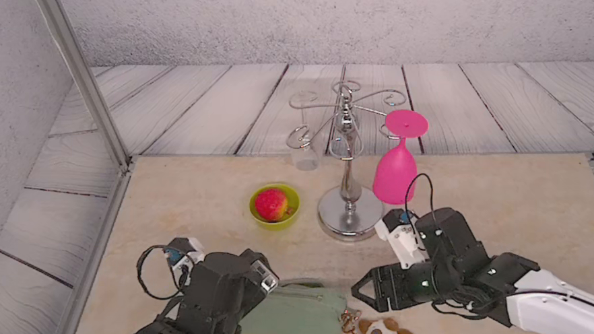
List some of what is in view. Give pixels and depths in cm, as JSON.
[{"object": "silver glass holder stand", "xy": [350, 213], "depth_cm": 111.3}, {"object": "green bowl", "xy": [293, 200], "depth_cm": 109.9}, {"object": "clear hanging glass", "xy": [306, 153], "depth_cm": 106.3}, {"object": "red apple", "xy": [270, 203], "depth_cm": 106.8}]
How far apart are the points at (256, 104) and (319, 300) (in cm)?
51.2
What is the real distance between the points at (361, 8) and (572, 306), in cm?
68.7
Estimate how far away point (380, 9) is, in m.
0.99
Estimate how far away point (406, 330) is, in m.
0.94
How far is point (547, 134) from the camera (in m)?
1.23
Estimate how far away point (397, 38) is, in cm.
103.4
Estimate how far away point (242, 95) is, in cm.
112.9
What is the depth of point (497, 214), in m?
1.13
